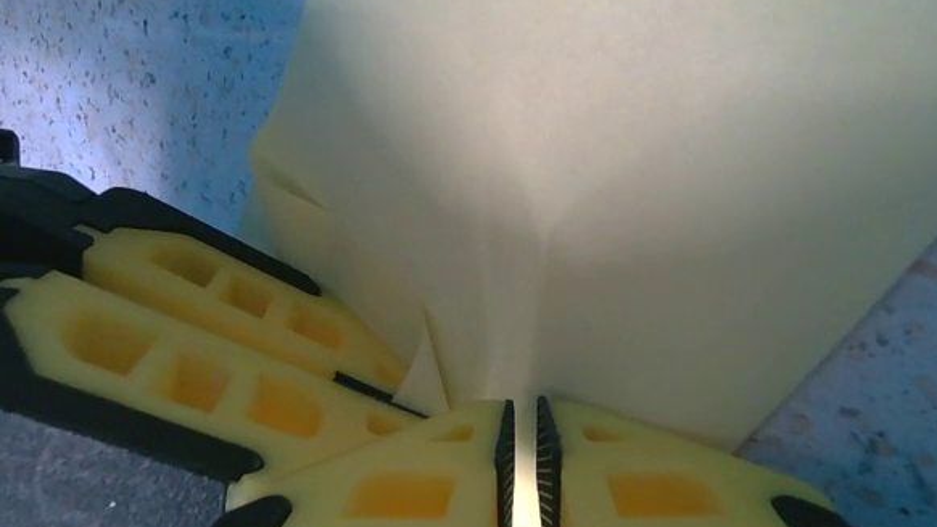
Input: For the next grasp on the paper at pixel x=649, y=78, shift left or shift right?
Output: right
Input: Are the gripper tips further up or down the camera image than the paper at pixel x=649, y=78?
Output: down
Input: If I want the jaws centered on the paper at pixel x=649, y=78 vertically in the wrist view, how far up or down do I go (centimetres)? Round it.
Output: up by 5
